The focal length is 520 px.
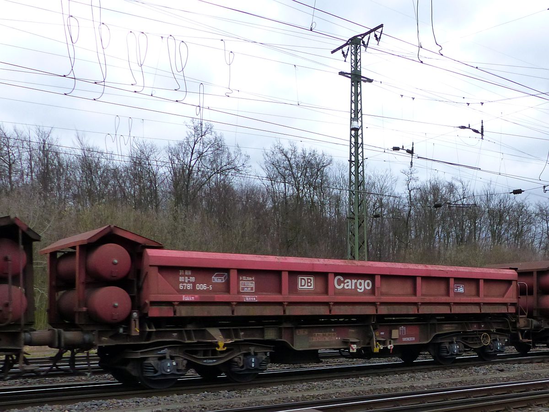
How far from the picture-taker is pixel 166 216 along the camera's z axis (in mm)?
31875

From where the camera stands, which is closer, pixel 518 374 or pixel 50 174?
pixel 518 374

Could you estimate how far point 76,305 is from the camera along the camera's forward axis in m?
9.35

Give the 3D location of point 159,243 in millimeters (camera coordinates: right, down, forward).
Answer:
(-2208, 724, 10023)

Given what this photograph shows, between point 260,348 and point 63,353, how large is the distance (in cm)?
375

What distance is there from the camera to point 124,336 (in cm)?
955

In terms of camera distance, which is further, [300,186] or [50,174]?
[300,186]

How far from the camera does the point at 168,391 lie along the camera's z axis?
375 inches

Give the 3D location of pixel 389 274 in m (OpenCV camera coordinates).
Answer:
(2.69, 1.60, 12.19)

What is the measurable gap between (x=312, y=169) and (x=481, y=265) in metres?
16.4

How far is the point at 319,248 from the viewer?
4141 cm

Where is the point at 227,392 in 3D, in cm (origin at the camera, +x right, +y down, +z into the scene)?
(-87, 344, 962)

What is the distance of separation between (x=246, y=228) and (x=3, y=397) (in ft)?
88.1

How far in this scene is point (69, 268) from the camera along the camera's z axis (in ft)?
32.5

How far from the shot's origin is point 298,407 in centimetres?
844

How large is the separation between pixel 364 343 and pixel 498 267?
6.49 m

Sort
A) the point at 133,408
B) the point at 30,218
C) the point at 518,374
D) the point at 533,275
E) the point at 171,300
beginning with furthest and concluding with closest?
the point at 30,218, the point at 533,275, the point at 518,374, the point at 171,300, the point at 133,408

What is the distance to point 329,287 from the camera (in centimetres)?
1125

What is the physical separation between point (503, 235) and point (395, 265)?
49591 mm

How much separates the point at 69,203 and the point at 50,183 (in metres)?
2.92

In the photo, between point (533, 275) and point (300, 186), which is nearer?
point (533, 275)

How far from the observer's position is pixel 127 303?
30.8 ft

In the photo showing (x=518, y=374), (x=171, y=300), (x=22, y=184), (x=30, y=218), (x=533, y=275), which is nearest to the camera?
(x=171, y=300)
